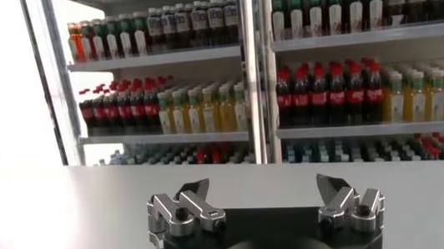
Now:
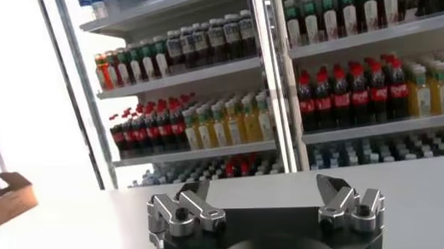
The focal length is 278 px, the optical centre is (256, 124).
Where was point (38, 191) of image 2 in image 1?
out of view
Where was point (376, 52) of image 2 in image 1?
[357, 55]
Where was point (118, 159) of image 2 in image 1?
[85, 136]
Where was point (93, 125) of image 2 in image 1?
[63, 98]
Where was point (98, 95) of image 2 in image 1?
[70, 67]
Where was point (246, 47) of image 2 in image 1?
[229, 35]
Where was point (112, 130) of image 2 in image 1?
[81, 105]
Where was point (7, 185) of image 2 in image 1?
out of view
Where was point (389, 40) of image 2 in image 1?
[370, 44]
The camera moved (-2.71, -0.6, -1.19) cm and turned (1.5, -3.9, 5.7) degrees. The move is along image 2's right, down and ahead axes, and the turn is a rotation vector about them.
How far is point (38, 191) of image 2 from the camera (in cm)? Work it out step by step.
Match in image 1: out of view, so can't triangulate
Estimated depth ≈ 259.7 cm
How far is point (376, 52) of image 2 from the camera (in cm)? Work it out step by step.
Match in image 1: (357, 55)
Lens distortion: small
Corrected for the turn = (357, 55) rotated by (-1.5, 3.9, -5.7) degrees = (371, 50)
Shift in x = 371 - 376 = -5 px, too small to triangulate
Estimated depth ≈ 133.6 cm
